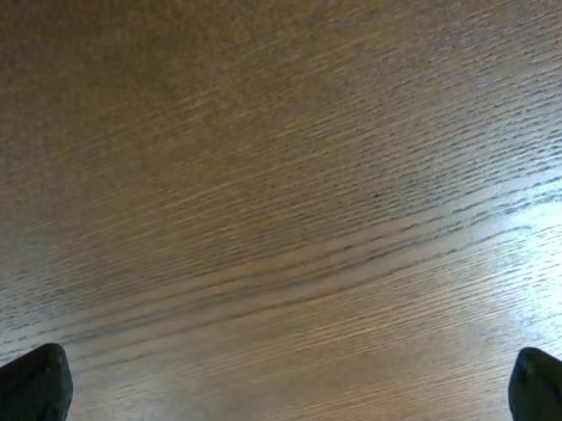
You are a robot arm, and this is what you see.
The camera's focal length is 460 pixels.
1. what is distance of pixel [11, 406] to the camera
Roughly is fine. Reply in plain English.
Estimated at 0.08m.
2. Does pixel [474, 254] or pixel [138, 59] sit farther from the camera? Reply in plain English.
That's pixel [474, 254].
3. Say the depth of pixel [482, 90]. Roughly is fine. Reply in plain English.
About 0.18m.
